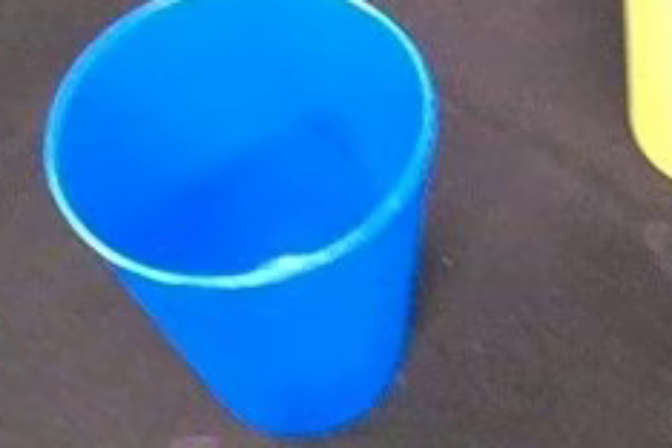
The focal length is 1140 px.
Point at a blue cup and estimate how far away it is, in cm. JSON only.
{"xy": [239, 136], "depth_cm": 23.1}
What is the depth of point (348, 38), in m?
0.20
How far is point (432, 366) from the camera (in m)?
0.24
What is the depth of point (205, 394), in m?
0.24
